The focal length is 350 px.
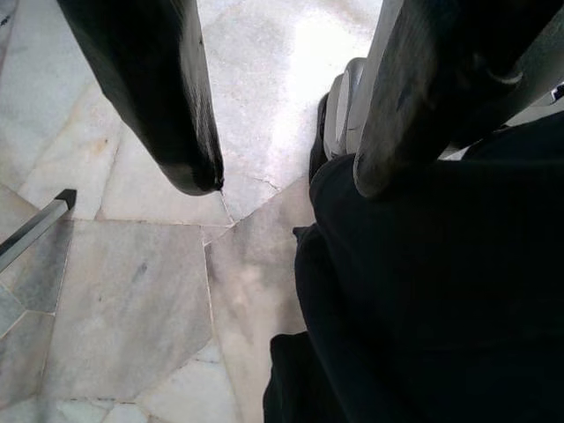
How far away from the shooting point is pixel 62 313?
0.598 m

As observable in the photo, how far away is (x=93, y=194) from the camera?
23.92 inches

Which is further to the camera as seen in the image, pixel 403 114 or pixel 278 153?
pixel 278 153

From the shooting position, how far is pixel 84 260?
1.973 ft

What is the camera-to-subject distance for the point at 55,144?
61.4 centimetres

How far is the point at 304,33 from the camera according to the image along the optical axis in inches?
24.13

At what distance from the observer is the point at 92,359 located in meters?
0.593

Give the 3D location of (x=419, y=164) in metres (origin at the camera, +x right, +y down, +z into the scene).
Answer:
(0.029, -0.011, 0.075)

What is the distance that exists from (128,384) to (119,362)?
0.129ft

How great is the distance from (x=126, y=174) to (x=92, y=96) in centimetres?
15.4

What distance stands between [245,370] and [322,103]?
0.459 metres

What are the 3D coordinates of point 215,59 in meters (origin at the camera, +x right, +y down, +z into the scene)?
(-0.117, -0.271, 0.616)

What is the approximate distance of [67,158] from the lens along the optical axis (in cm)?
61.2

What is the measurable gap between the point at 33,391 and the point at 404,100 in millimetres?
761

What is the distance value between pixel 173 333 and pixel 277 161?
0.337 m

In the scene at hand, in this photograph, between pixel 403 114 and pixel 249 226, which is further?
pixel 249 226

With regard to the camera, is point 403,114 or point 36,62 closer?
point 403,114

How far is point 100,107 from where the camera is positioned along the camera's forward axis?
2.030ft

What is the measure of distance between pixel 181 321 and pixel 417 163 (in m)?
0.583

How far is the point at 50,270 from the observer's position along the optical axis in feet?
1.974

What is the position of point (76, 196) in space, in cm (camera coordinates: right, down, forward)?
(-35.6, -3.2, 60.7)
